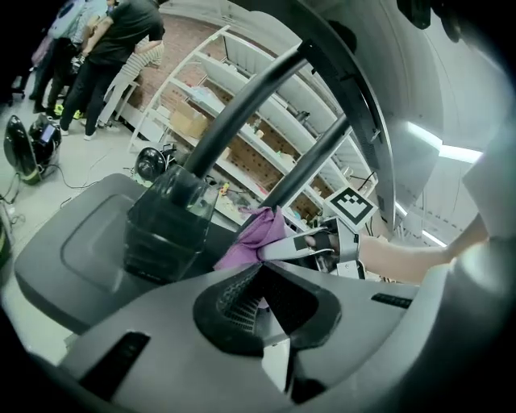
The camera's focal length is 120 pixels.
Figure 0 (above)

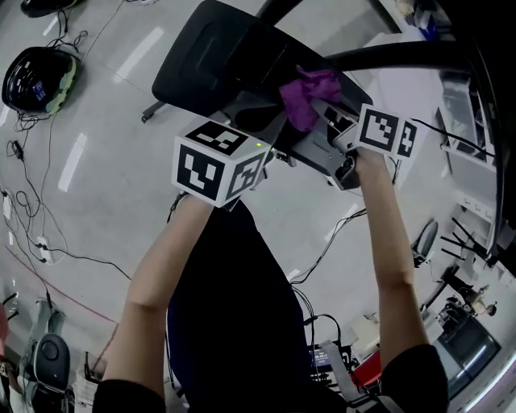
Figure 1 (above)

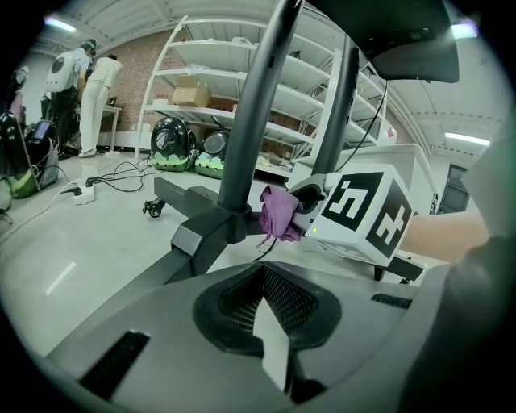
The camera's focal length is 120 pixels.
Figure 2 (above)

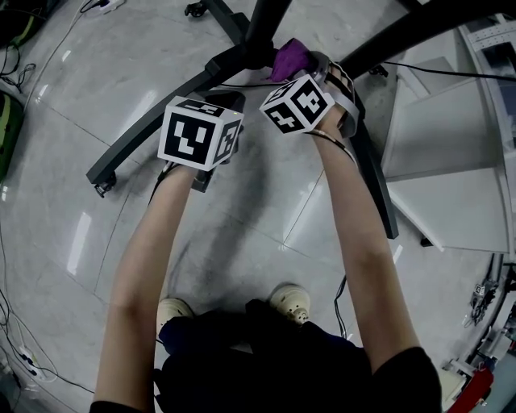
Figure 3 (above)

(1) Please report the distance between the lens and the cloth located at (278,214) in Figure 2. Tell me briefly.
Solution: Looks like 7.5 in.
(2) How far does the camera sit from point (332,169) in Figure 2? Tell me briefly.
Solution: It's about 9.9 in away.
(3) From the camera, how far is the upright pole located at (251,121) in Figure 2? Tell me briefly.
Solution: Approximately 5.8 in.
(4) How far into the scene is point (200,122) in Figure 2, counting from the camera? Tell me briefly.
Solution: Its depth is about 56.0 in.
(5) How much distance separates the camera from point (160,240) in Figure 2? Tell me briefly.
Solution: It's roughly 9.6 in from the lens.
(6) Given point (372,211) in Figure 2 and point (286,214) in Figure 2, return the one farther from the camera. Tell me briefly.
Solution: Point (286,214) in Figure 2 is further.
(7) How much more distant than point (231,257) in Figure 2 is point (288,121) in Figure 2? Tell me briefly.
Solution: Point (288,121) in Figure 2 is 53.4 in farther back.
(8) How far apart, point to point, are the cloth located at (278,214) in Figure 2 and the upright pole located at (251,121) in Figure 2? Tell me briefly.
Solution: Around 5.5 in, point to point.
